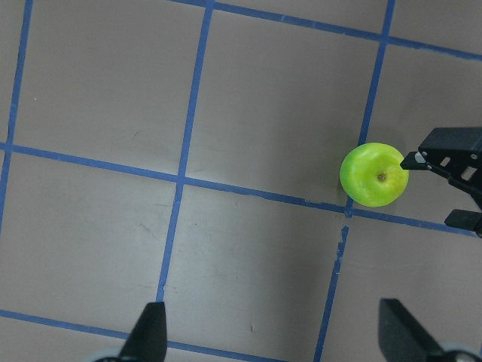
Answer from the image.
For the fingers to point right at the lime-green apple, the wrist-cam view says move up.
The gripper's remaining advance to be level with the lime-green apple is 268 millimeters.
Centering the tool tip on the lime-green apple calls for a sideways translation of 143 millimeters to the right.
